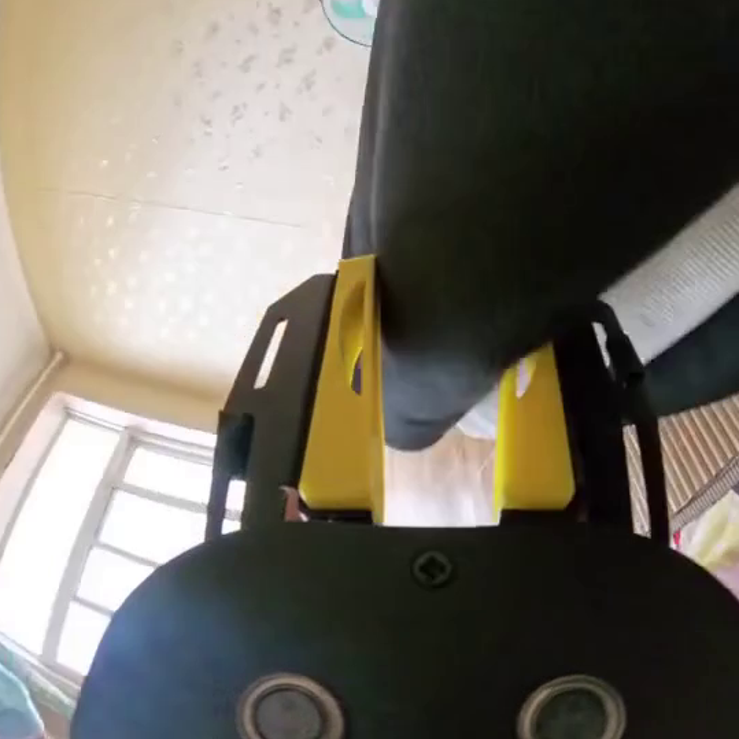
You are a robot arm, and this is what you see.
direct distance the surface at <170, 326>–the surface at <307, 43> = 1.75 metres
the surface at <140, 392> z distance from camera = 2.53 metres
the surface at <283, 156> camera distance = 1.45 metres
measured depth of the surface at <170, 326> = 2.21 metres
